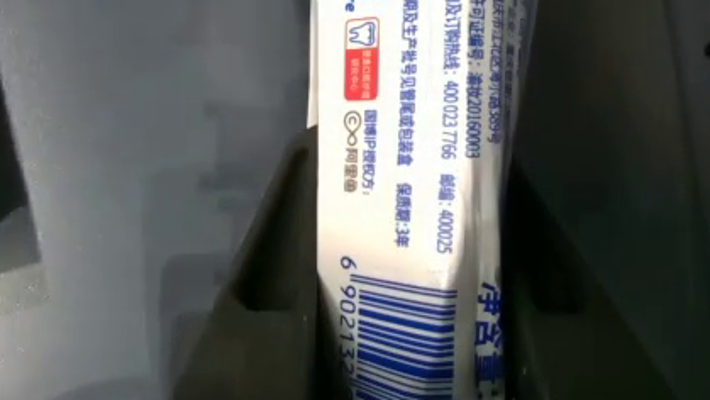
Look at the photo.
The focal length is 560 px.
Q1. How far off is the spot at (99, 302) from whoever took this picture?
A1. 150 millimeters.

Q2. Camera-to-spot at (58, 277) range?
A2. 145 millimeters.

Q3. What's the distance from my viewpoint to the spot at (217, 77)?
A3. 160 millimeters.

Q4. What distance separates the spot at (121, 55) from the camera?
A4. 150 millimeters.

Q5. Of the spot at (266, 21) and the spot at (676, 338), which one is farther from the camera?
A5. The spot at (676, 338).

